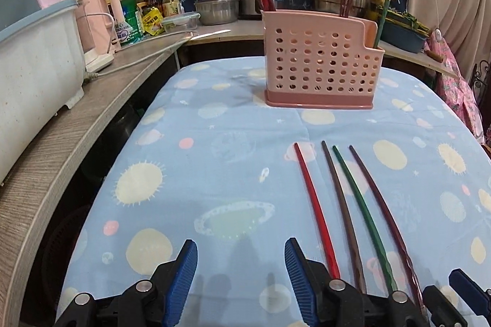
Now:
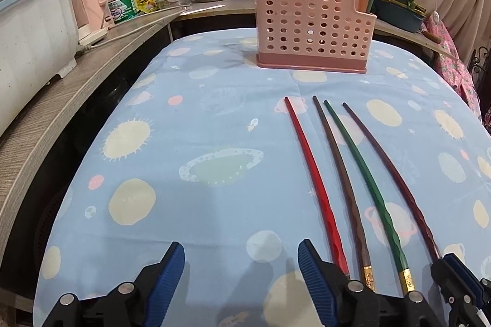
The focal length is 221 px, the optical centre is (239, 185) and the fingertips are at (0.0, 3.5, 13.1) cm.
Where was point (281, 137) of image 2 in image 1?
[291, 189]
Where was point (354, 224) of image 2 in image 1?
[356, 276]
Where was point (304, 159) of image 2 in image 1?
[313, 212]
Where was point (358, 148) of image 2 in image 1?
[363, 198]
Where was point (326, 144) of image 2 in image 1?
[334, 195]
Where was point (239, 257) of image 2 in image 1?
[252, 308]
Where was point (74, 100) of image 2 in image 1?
[84, 141]
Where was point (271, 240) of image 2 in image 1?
[281, 293]
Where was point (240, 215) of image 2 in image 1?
[253, 270]
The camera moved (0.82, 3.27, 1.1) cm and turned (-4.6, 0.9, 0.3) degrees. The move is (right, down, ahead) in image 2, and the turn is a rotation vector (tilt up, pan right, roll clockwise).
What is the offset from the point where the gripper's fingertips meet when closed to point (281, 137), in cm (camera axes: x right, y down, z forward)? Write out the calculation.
Match in image 1: (291, 189)
Lens distortion: small
With the camera's turn undone = (291, 189) rotated by (4.6, -0.9, -0.3) degrees = (287, 171)
Parallax in y = 171 - 137 = 34 px
Pixels from centre = 171 - 185 = -14 px
Depth = (focal length · move down - pixels from centre · move ahead) / parallax = (221 · 3.27 - (-14) · 1.1) / 34 = (722.67 - (-15.4)) / 34 = 738.07 / 34 = 21.7 cm
Right of the camera = (x - centre x) · depth / focal length = (281 - 239) · 21.7 / 221 = 4.1 cm
Down from the camera = (y - centre y) · depth / focal length = (137 - 185) · 21.7 / 221 = -4.7 cm
Offset = (right, down, depth) - fingertips = (4.1, -4.7, 21.7) - (0.0, 3.5, 13.1) = (4.1, -8.2, 8.6) cm
Between the fingers? no
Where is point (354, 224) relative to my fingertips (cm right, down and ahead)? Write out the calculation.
Match in image 1: (356, 276)
Lens distortion: too large to triangulate
Estimated depth ≈ 15.1 cm
Right of the camera ≈ 8.7 cm
Down from the camera ≈ 3.0 cm
Offset = (right, down, depth) - fingertips = (8.7, 3.0, 15.1) - (0.0, 3.5, 13.1) = (8.7, -0.5, 2.0) cm
Between the fingers? no
